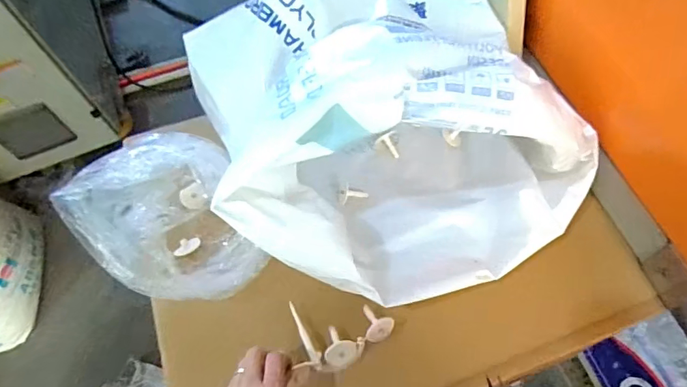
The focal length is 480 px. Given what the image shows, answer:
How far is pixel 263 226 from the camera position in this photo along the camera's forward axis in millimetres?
483

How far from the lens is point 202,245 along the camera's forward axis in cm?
61.1

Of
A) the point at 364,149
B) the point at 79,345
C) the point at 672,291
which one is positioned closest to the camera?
the point at 672,291

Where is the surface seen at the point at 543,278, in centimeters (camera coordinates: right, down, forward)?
(25.2, 10.7, 57.6)

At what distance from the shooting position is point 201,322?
1.790 feet

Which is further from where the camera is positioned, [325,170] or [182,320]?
[325,170]

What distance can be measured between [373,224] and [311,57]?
24.2cm

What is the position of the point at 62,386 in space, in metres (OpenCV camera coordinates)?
(-0.715, 0.499, 1.322)

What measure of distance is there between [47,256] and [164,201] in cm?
91.3

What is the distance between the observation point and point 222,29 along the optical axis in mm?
575

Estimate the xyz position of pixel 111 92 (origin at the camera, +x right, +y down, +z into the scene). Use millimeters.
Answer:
(-620, -272, 1414)

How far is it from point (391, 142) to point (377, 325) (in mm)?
269

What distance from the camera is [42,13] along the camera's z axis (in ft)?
3.977

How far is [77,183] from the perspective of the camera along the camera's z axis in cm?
53.0

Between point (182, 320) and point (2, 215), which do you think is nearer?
point (182, 320)

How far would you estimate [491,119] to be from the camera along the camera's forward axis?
434mm

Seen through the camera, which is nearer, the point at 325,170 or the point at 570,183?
the point at 570,183

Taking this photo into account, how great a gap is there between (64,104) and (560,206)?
1153 mm

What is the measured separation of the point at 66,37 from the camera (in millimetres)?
1284

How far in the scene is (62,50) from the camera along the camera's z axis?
4.149 ft

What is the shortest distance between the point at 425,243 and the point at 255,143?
0.248m

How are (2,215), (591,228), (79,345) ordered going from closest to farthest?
(591,228) < (2,215) < (79,345)

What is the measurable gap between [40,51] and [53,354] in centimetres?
74.5
